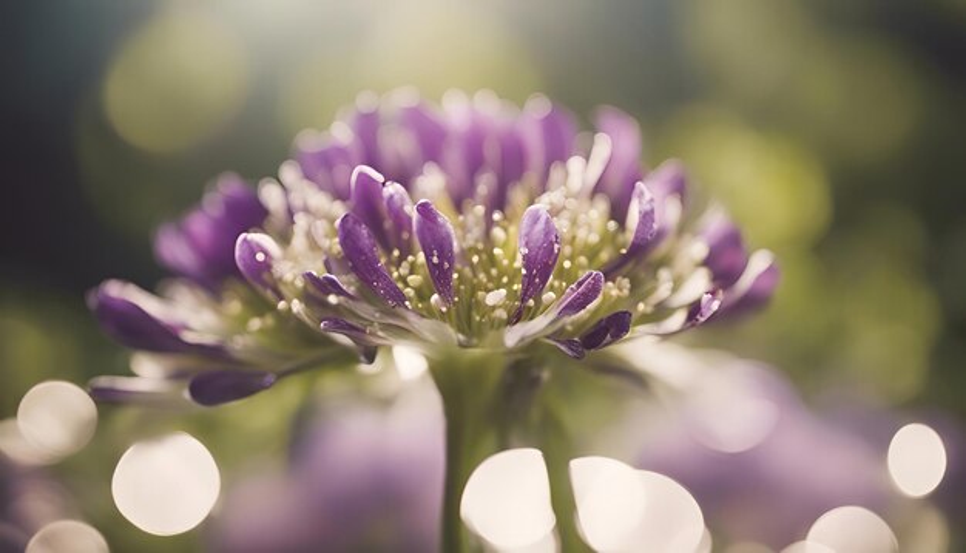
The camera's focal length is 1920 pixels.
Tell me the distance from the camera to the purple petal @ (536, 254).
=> 15.3 cm
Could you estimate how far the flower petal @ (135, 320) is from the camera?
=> 16.7 cm
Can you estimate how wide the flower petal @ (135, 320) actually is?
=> 0.5 cm
